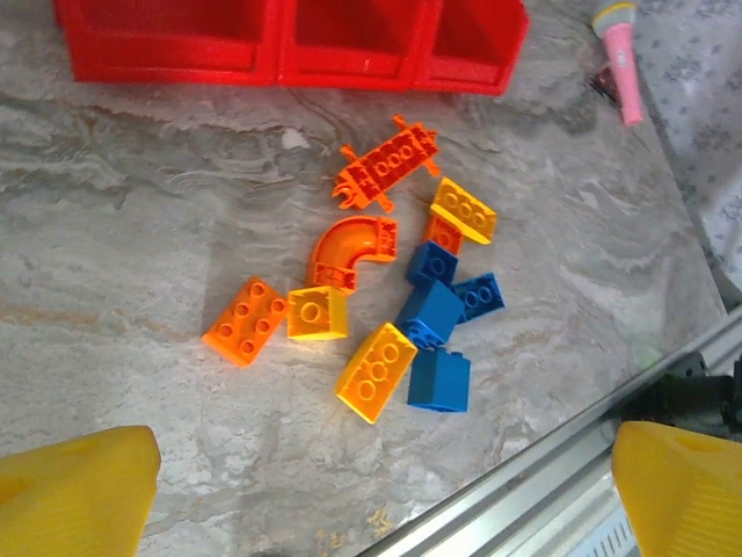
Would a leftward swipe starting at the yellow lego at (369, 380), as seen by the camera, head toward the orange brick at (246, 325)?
yes
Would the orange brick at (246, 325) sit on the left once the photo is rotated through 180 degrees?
no
